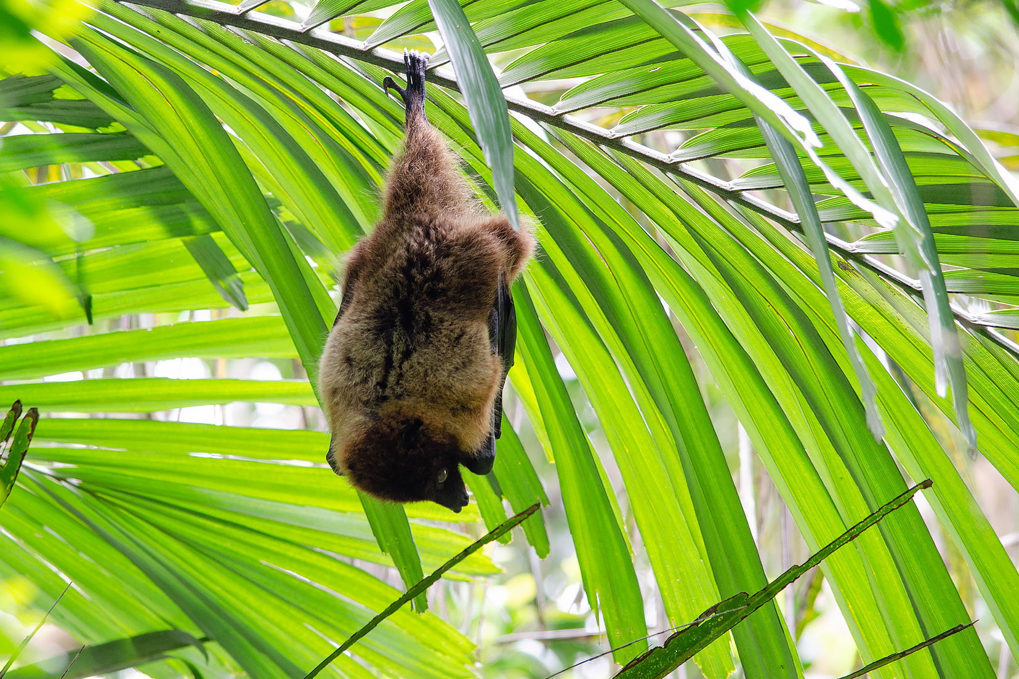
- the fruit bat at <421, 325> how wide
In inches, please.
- 4.1 inches
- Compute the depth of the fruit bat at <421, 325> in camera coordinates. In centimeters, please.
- 65.1 centimeters
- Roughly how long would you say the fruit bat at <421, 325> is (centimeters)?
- 26.0 centimeters
